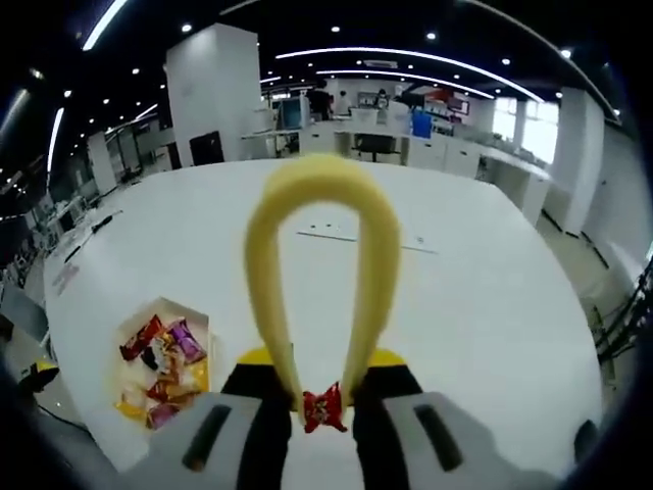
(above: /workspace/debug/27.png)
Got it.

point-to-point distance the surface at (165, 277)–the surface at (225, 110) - 2.74 m
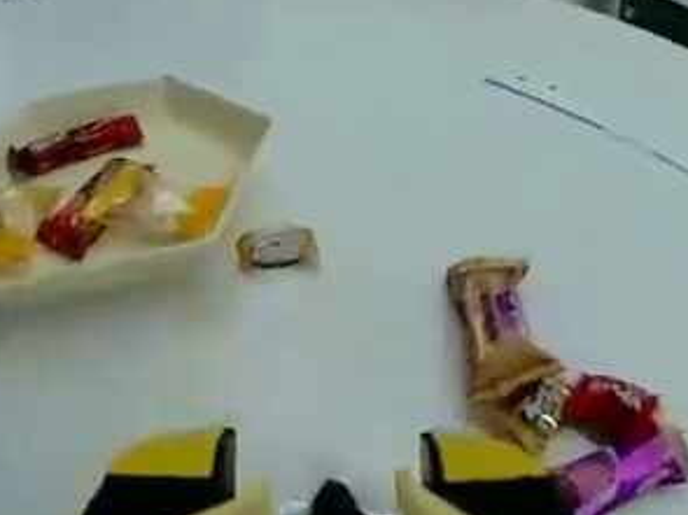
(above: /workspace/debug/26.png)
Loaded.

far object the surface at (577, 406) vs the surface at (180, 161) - the surface at (180, 161)
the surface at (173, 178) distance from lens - 0.28 m
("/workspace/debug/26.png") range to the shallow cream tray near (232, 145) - 0.30 m
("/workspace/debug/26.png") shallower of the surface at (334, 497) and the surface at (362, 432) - the surface at (334, 497)
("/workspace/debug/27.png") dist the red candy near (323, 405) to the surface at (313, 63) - 6.43 m
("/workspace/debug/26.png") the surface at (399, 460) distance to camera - 0.17 m
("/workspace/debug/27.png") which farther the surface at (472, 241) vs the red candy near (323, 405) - the surface at (472, 241)
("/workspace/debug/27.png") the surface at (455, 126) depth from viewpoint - 2.93 m
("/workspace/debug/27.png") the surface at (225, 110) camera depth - 2.16 m
